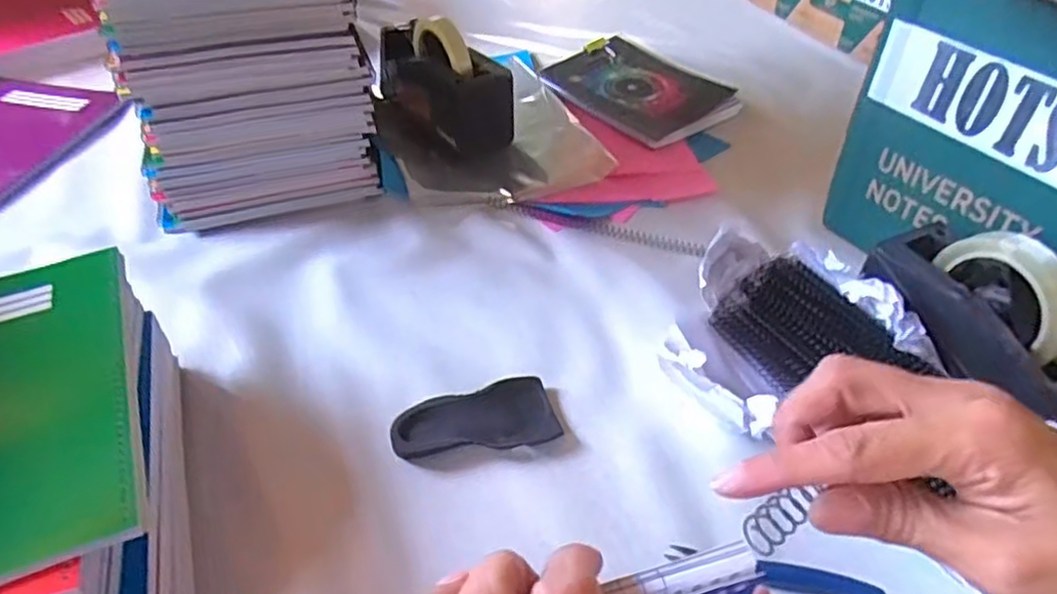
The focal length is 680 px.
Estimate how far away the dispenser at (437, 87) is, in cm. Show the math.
Edge pixels: (379, 38), (513, 123)
Actual size: about 18.7 cm
Apparent size = sqrt((513 - 379)^2 + (123 - 38)^2) = 159 px
Distance from the camera = focal length * actual size / apparent size = 680 * 18.7 / 159 = 80.0 cm
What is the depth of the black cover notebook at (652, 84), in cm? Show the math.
Edge pixels: (539, 71), (740, 107)
Actual size: about 26.8 cm
Apparent size = sqrt((740 - 539)^2 + (107 - 71)^2) = 204 px
Distance from the camera = focal length * actual size / apparent size = 680 * 26.8 / 204 = 89.3 cm
